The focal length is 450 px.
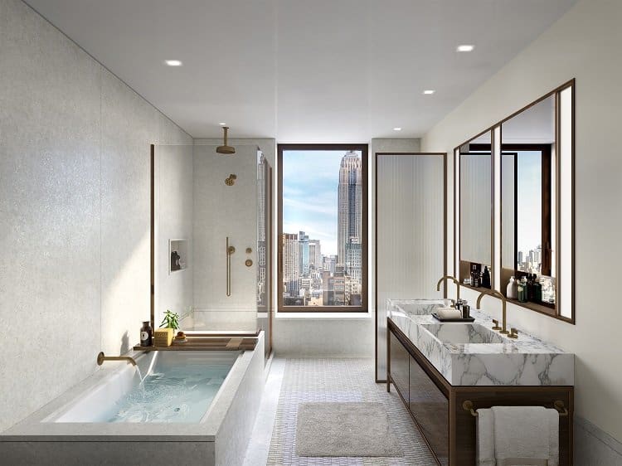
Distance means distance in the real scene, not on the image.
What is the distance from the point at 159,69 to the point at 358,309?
3734mm

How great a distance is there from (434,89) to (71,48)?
8.48ft

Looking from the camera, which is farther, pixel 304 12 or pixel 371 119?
pixel 371 119

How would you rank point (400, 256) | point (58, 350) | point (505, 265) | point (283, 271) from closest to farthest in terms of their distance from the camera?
point (58, 350) → point (505, 265) → point (400, 256) → point (283, 271)

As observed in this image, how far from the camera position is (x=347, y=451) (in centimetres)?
305

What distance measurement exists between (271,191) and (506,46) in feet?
9.65

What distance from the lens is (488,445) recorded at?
2.20 meters

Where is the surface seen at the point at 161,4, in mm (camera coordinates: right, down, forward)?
(-748, -1142, 2271)

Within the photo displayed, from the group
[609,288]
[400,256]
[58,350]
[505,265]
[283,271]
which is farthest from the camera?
[283,271]

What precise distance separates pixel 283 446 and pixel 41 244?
2.01 meters

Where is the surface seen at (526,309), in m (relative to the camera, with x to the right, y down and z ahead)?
(1.36, 0.48, 2.87)

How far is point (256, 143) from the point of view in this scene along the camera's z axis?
5406 millimetres

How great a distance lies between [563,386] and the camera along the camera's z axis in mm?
2314

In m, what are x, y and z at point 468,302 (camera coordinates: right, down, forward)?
(1.36, 0.60, 3.94)

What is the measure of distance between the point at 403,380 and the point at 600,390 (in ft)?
5.22

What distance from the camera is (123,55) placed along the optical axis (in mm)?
2932

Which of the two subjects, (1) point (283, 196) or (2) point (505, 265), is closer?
(2) point (505, 265)

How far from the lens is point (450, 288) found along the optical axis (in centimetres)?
446

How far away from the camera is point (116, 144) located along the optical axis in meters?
3.33

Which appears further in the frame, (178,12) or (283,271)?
(283,271)

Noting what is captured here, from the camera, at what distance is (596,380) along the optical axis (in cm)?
216

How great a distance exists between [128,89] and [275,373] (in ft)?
10.0

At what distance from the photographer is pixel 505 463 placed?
7.18 ft
